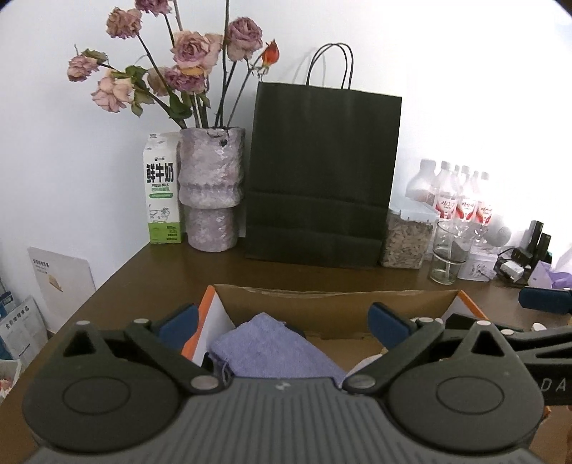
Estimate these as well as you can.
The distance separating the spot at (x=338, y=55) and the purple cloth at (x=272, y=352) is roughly 21.4 inches.
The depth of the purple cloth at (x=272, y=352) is 9.7 inches.
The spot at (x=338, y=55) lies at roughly 17.6 inches from the camera.
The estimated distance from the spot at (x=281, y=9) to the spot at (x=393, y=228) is 20.4 inches.
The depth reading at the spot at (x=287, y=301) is 11.9 inches.
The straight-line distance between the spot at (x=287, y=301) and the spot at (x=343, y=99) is 13.2 inches.
